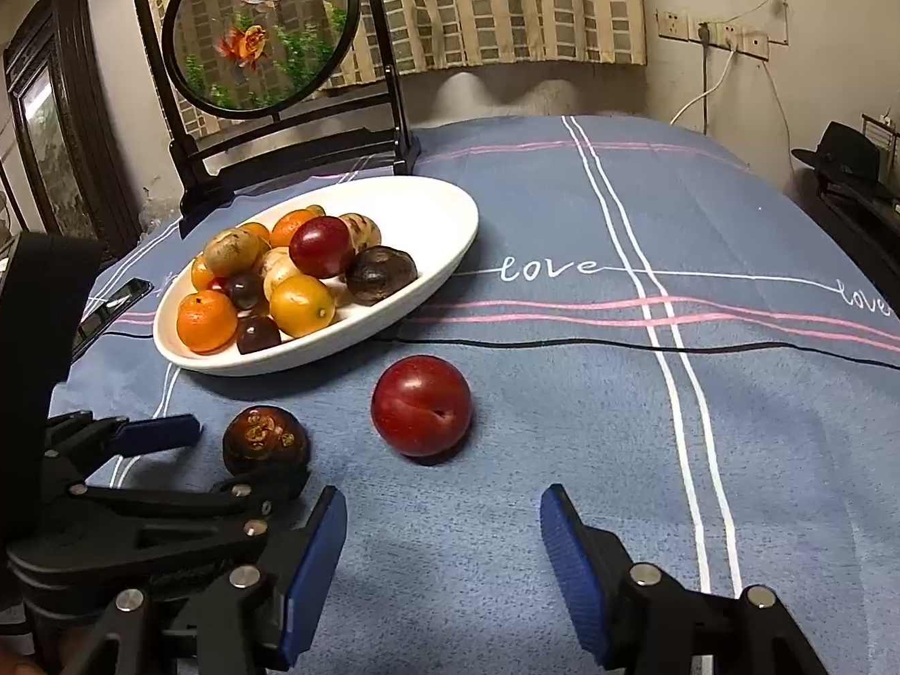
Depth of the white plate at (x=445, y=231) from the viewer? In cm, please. 28.4 centimeters
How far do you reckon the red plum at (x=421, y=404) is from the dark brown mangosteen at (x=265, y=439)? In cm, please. 7.6 centimeters
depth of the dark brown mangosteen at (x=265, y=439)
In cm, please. 17.6 centimeters
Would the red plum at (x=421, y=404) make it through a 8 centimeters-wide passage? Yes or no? Yes
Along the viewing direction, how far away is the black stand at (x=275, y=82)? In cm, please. 40.8 centimeters
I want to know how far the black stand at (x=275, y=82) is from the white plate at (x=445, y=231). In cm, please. 38.9 centimeters
